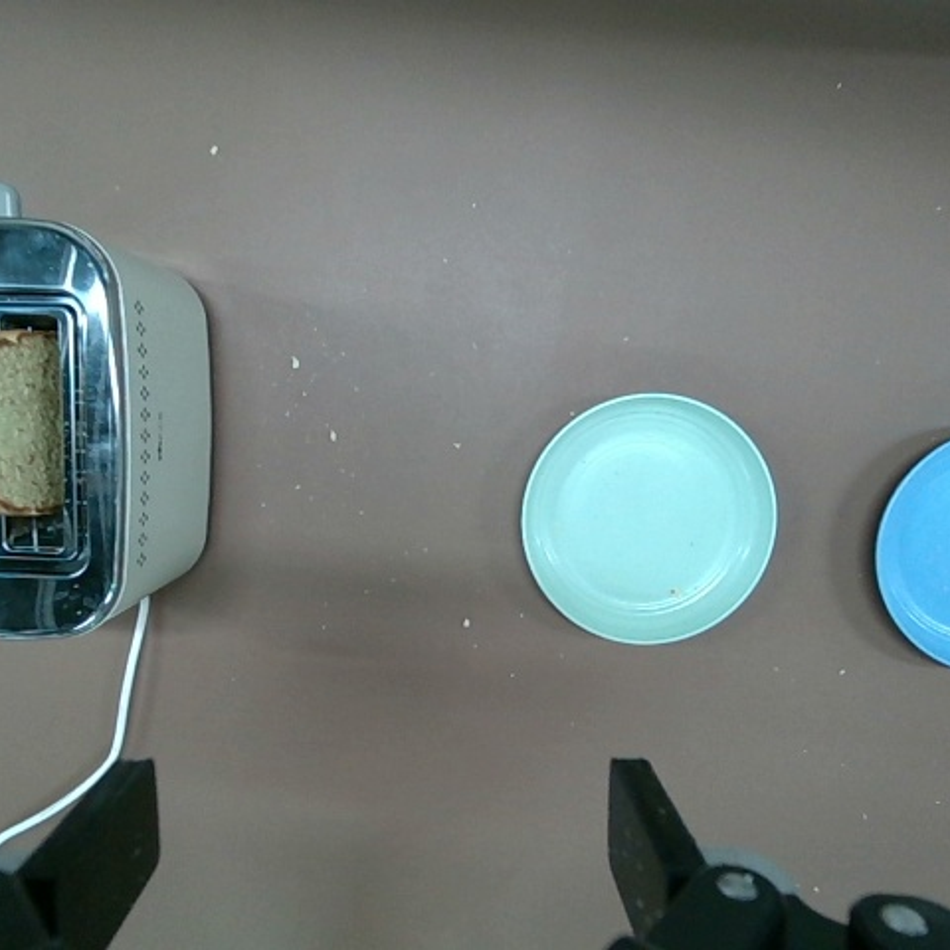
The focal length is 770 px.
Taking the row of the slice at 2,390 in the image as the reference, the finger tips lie below it.
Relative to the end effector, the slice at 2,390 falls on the left.
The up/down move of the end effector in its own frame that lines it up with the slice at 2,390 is 9.1 centimetres up.
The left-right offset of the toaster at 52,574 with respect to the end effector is 21.8 centimetres left.
